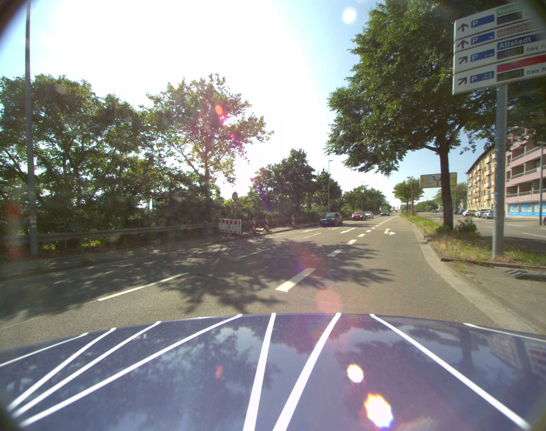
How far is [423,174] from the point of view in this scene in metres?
31.9

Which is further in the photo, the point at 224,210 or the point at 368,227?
the point at 368,227

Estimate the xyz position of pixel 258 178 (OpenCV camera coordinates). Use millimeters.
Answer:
(-2050, -4992, 24805)

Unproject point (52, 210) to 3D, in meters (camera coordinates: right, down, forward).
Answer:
(-9.06, -0.27, 7.85)

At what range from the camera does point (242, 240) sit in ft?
40.4

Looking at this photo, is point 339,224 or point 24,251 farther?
point 339,224

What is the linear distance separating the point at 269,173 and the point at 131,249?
1812 centimetres

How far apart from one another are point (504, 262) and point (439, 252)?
1668 mm

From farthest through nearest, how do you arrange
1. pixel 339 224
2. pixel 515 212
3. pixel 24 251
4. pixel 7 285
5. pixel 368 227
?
1. pixel 515 212
2. pixel 339 224
3. pixel 368 227
4. pixel 24 251
5. pixel 7 285

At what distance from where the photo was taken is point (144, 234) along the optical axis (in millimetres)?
10018

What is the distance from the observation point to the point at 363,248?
8.60m

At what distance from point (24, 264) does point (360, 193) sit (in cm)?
6979

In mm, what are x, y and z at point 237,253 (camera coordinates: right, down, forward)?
(-1585, 1564, 8279)

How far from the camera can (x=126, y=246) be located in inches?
354

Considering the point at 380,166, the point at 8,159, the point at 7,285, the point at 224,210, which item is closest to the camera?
the point at 7,285

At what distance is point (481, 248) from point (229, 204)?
16.0 m

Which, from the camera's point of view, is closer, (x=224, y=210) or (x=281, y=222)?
(x=224, y=210)

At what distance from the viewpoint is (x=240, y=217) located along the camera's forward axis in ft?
53.5

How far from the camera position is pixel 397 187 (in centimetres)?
4376

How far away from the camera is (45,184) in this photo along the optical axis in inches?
351

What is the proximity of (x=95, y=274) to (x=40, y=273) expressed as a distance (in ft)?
4.23

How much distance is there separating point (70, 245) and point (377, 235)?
629 inches

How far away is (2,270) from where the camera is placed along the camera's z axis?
575cm
